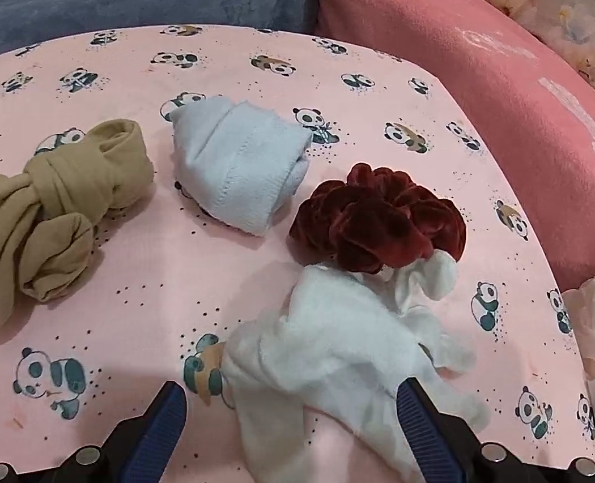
### Do you think the tan knotted stocking at pixel column 41, row 222 or the pink panda-print cloth at pixel column 171, row 284 is closer to the camera?
The tan knotted stocking.

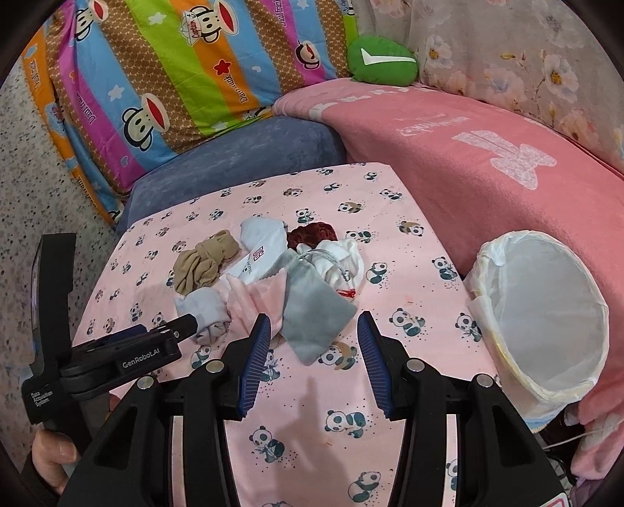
### Do you think the grey pouch at pixel column 316, row 308 or the spot at pixel column 215, row 197 is closer to the camera?
The grey pouch at pixel column 316, row 308.

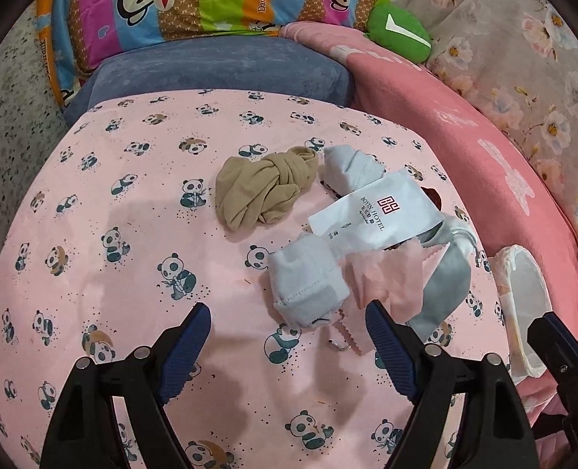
### Do you think the pale grey sock at pixel column 306, row 283 or the panda-print counter at pixel column 112, row 228 is closer to the camera?
The pale grey sock.

